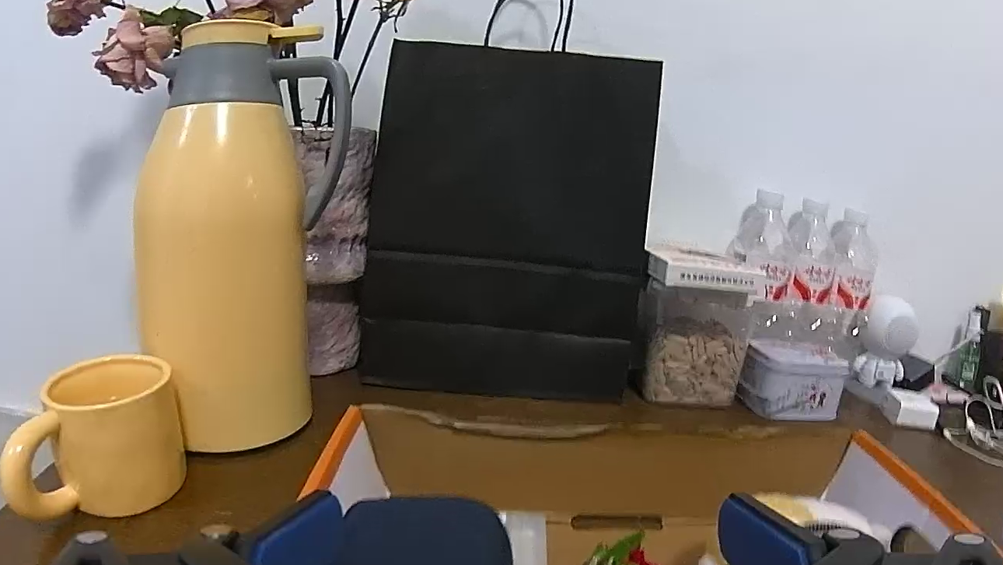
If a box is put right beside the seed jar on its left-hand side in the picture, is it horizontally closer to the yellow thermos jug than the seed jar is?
Yes.
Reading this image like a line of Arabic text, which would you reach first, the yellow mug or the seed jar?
The seed jar.
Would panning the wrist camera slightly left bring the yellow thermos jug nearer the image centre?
Yes.
